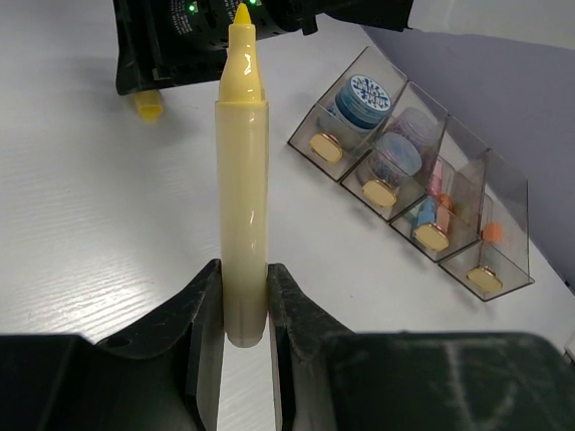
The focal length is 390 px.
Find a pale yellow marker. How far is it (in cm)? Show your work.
Pixel: (241, 105)
Edge pixels: (219, 175), (267, 175)
Span in pixels = 267 − 219 = 48 px
True span ≈ 1.3 cm
Depth = focal length × true span ÷ span in pixels = 390 × 1.3 ÷ 48 = 10.6 cm
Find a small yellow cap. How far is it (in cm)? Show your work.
Pixel: (150, 105)
Edge pixels: (137, 109), (160, 103)
Span in pixels = √((160 − 137)² + (109 − 103)²) = 24 px
True span ≈ 2.3 cm
Depth = focal length × true span ÷ span in pixels = 390 × 2.3 ÷ 24 = 37.4 cm
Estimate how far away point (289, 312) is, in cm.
9.3
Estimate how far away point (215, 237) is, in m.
0.350
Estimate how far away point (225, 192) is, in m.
0.109
